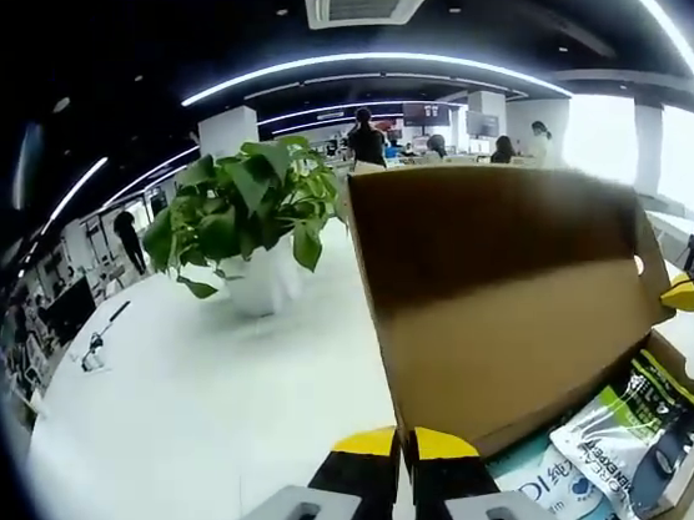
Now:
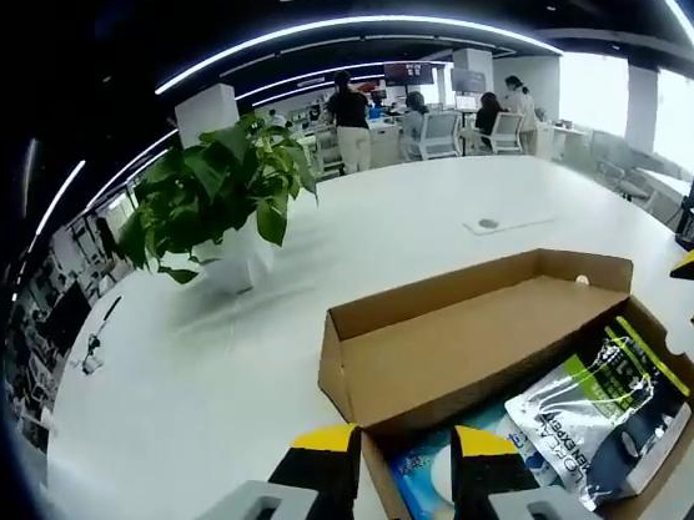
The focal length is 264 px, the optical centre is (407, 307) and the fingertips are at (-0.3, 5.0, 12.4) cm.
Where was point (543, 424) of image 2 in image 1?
[586, 452]
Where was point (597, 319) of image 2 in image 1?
[625, 354]
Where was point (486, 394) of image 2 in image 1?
[530, 429]
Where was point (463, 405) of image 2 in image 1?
[511, 441]
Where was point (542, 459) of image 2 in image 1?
[588, 484]
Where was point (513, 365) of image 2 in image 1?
[553, 403]
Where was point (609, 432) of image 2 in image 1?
[645, 452]
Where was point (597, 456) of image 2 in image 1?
[637, 476]
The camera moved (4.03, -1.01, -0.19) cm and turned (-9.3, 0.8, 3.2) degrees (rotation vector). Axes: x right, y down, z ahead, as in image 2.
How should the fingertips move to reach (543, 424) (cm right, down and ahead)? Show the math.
Same point in image 1: (586, 452)
Lens distortion: too large to triangulate
Depth by eye ≈ 17.2 cm
Right of the camera ≈ 10.7 cm
Down from the camera ≈ 9.2 cm
From the fingertips = (right, down, depth) - fingertips = (10.7, 9.2, 17.2) - (-0.3, 5.0, 12.4) = (11.0, 4.2, 4.8) cm
Between the fingers? no
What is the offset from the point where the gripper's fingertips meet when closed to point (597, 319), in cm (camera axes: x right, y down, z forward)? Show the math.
Same point in image 1: (625, 354)
Lens distortion: too large to triangulate
Depth by eye ≈ 19.7 cm
Right of the camera ≈ 17.5 cm
Down from the camera ≈ 1.2 cm
From the fingertips = (right, down, depth) - fingertips = (17.5, 1.2, 19.7) - (-0.3, 5.0, 12.4) = (17.8, -3.8, 7.3) cm
Between the fingers? no
